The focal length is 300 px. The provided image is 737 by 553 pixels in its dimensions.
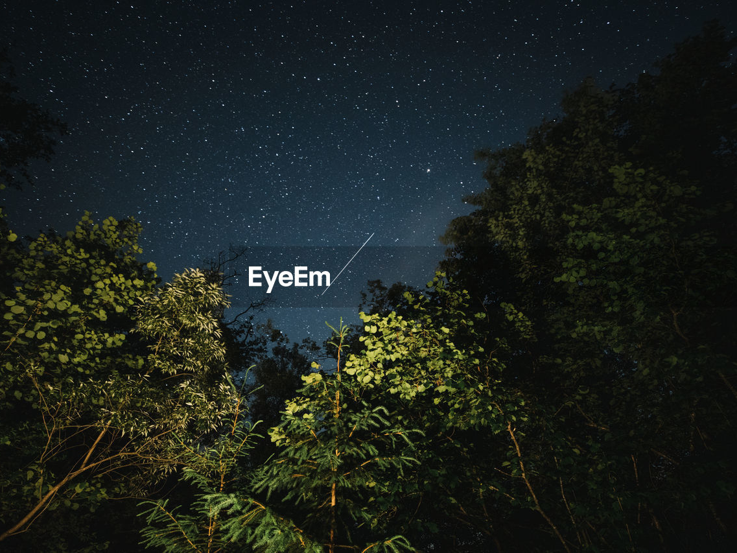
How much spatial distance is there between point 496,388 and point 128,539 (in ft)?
46.3

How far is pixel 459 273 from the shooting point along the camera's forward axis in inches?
423

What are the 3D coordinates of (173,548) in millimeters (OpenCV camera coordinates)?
(-1785, 2471, 2653)

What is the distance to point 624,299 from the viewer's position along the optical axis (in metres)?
5.69

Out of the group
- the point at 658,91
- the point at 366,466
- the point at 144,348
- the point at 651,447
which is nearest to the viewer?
the point at 366,466

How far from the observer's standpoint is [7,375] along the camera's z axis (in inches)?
185

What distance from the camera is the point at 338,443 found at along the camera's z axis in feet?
8.90

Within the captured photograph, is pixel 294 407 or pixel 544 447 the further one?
pixel 544 447

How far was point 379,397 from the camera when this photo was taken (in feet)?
16.8

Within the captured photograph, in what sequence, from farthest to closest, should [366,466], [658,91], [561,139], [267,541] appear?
[561,139]
[658,91]
[366,466]
[267,541]

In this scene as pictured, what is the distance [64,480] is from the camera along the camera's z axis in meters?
4.94

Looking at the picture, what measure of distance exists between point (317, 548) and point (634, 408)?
276 inches

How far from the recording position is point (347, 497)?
3.16 m

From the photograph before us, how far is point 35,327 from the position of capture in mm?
4724

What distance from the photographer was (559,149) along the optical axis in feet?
33.2

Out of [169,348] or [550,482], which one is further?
[169,348]

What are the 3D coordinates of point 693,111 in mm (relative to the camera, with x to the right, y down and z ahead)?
(7152, -3640, 7085)

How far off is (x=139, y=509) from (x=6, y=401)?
7458 millimetres

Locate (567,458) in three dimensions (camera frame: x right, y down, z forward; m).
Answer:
(2.74, 2.53, 4.35)

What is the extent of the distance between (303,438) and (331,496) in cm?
61

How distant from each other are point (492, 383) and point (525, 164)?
911 centimetres

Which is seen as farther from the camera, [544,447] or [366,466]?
[544,447]

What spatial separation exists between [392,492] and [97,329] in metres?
7.21
